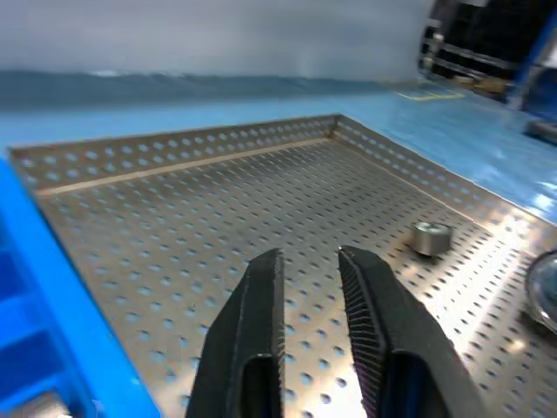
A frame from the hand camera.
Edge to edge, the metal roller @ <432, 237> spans 35 mm.
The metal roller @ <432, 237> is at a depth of 305 mm.
